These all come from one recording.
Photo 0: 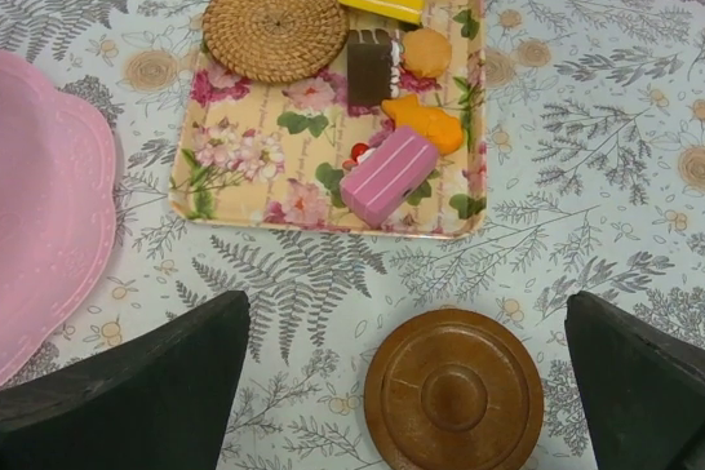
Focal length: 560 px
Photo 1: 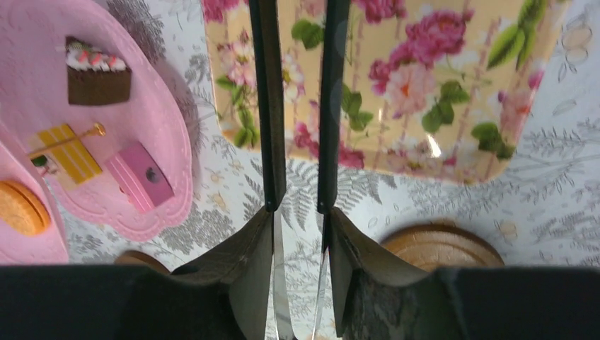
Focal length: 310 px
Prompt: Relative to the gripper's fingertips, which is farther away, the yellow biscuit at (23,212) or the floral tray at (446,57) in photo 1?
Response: The yellow biscuit

